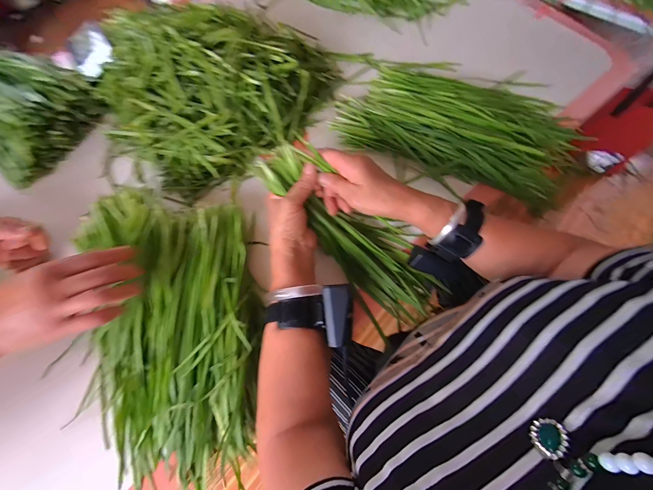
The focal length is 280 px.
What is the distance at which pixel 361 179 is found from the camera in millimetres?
321

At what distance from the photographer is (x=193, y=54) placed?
395mm

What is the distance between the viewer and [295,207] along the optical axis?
0.335 m

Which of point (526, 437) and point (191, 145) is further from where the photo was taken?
point (191, 145)

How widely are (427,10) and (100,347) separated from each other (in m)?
0.816

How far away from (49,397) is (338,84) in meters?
0.630

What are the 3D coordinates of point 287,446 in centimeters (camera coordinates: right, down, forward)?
(-3.6, 18.5, 25.9)

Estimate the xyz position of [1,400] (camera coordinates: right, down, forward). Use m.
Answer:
(-0.374, 0.179, 0.323)

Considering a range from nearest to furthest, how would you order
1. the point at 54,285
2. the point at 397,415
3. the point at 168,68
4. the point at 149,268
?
the point at 397,415
the point at 54,285
the point at 149,268
the point at 168,68

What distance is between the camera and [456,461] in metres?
0.184

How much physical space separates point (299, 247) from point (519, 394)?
245 mm

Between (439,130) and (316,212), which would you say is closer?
(316,212)

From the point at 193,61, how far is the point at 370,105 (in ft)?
0.872

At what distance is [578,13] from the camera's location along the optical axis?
2.012 feet

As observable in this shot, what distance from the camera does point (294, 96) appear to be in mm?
435

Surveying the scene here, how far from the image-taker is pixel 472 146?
422 millimetres

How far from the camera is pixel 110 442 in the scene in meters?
0.323

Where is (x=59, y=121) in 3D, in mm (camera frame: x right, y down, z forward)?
(-439, -203, 462)

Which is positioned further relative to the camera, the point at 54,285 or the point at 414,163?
the point at 414,163

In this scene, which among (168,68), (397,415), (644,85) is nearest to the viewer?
(397,415)

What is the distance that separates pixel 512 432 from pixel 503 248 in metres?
0.202

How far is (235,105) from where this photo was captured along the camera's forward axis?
1.361ft

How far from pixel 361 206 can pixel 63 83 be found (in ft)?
1.759
